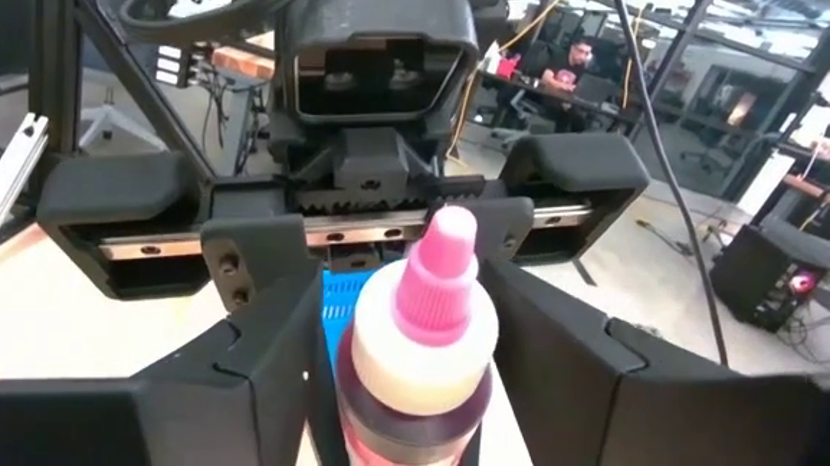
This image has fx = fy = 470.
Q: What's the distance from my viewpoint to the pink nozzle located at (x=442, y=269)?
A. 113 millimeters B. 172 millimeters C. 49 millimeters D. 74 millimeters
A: D.
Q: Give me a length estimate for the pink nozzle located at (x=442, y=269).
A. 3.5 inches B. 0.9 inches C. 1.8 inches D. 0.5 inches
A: B.
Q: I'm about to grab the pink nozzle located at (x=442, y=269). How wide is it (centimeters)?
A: 1.1 centimeters
